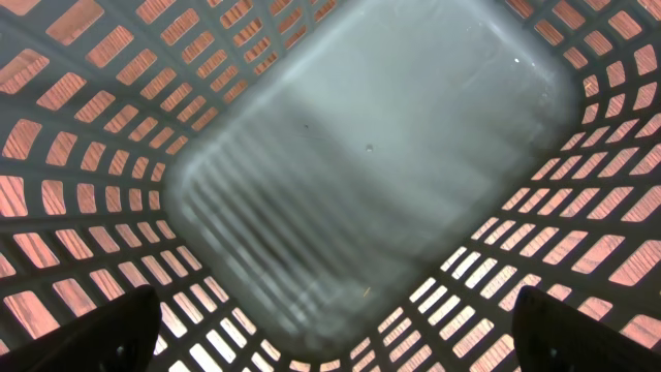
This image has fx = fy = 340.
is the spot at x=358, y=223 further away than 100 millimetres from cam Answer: yes
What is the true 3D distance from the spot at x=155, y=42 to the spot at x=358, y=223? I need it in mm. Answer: Estimated: 204 millimetres.
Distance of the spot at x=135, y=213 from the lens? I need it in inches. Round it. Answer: Roughly 10 inches from the viewpoint.
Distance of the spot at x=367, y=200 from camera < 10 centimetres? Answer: no
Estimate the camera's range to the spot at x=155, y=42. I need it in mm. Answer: 211 millimetres, roughly.
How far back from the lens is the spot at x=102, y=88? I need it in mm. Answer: 208 millimetres or so.
